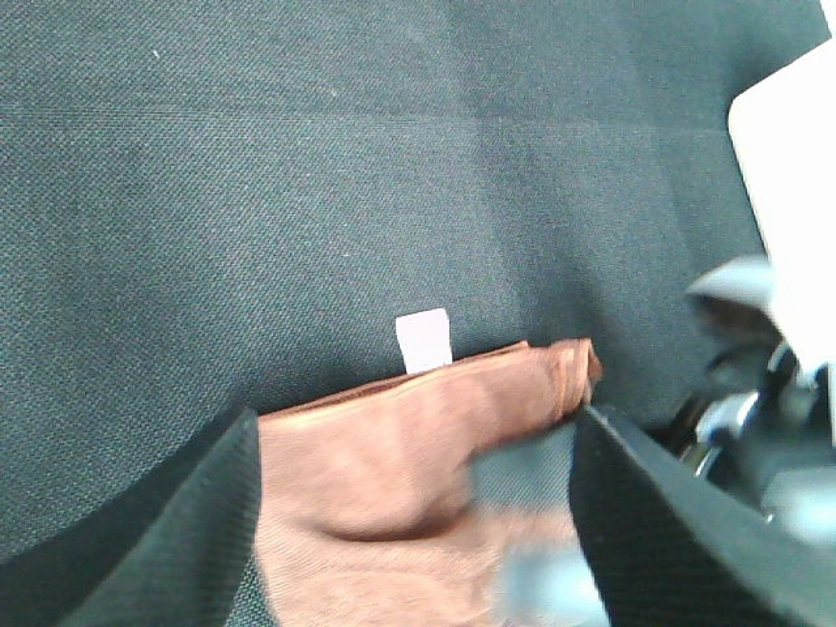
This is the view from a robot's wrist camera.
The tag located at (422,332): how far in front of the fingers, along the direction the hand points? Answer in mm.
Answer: 179
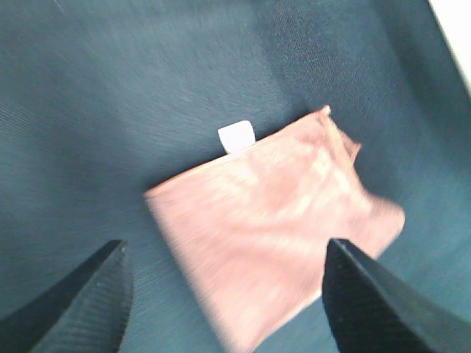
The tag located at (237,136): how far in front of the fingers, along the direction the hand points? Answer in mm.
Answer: 236
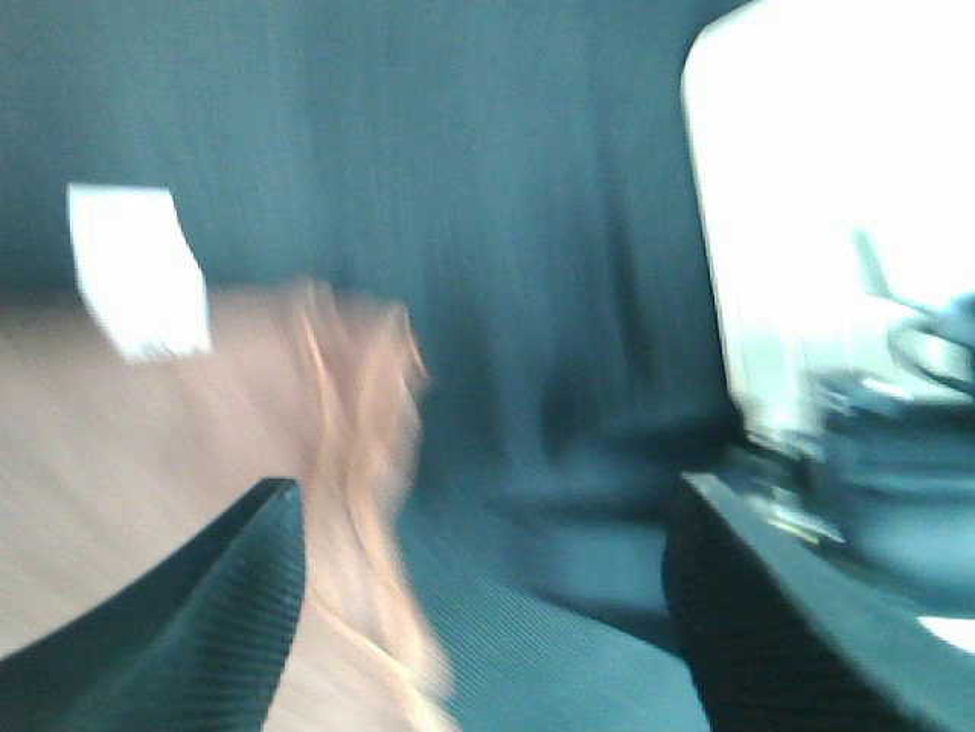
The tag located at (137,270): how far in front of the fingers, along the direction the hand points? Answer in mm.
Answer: 119
